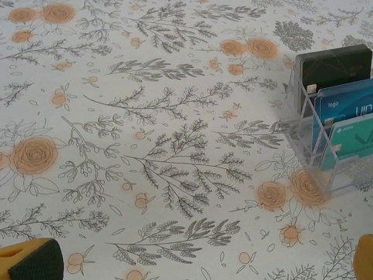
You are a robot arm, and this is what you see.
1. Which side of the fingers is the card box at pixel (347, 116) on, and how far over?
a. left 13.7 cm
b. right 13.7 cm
b. right 13.7 cm
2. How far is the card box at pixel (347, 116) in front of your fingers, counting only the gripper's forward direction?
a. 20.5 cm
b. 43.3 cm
a. 20.5 cm
